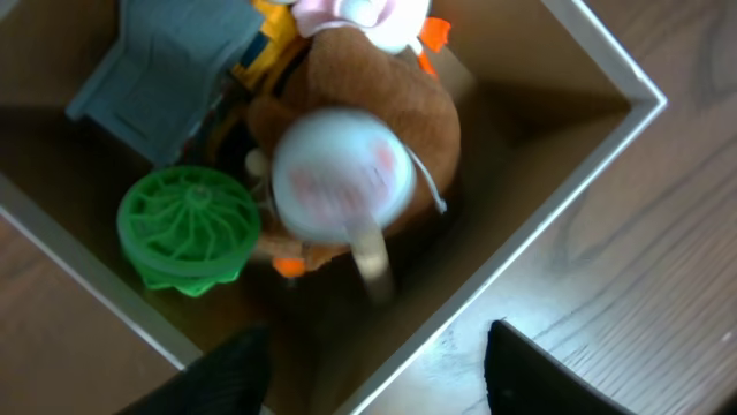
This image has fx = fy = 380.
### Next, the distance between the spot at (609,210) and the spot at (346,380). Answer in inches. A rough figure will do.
~8 in

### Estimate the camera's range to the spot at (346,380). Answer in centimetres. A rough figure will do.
~16 cm

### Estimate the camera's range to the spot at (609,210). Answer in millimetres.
~237 mm

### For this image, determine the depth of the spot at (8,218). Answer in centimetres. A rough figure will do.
~12 cm

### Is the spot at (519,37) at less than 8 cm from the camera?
No

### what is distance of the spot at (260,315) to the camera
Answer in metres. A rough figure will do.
~0.20 m

